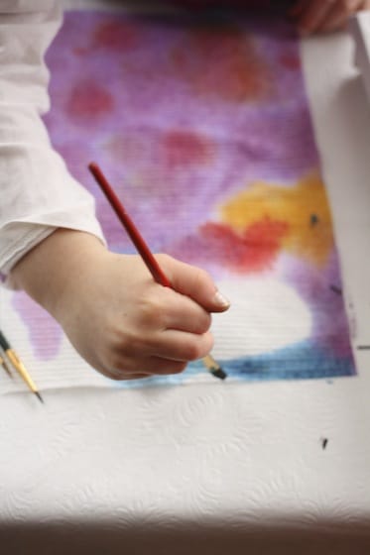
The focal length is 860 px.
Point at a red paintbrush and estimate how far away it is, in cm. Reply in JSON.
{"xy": [142, 249], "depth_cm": 53.7}
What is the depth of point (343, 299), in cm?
73.2
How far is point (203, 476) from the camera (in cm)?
65.1
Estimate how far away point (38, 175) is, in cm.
64.1
